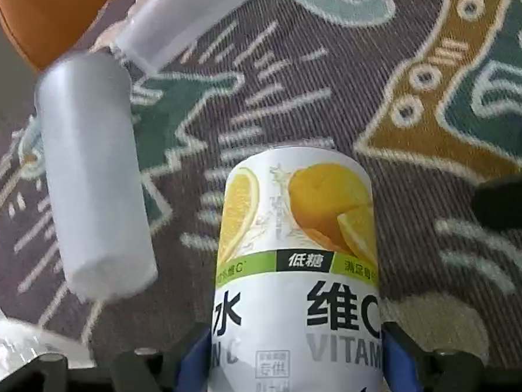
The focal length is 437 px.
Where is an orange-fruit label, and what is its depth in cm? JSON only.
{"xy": [296, 281], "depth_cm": 12.6}
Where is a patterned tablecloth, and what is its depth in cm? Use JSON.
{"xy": [419, 118], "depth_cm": 24.6}
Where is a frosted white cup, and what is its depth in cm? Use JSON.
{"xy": [91, 170], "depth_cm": 24.4}
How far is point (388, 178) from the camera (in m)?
0.235
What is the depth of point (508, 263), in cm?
19.3
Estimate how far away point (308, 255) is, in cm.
13.0
